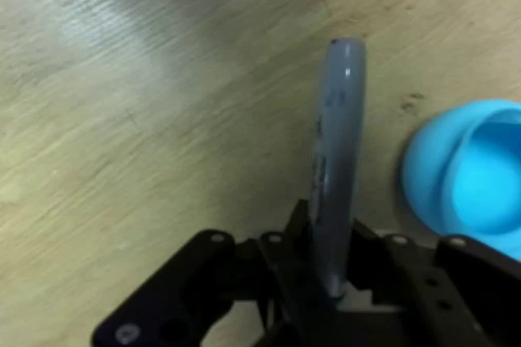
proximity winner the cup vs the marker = marker
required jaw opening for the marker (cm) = 1.3
